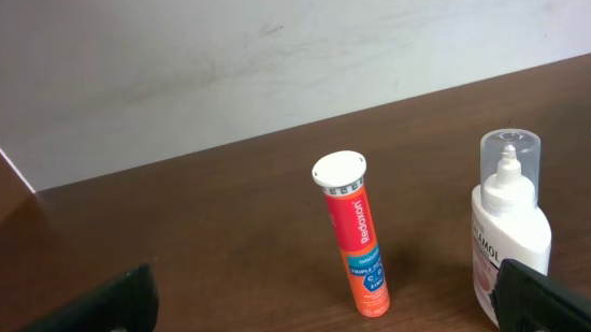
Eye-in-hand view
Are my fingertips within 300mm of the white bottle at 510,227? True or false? true
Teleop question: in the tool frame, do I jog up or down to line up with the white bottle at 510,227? down
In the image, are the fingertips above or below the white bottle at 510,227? below
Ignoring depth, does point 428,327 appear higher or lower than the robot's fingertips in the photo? lower
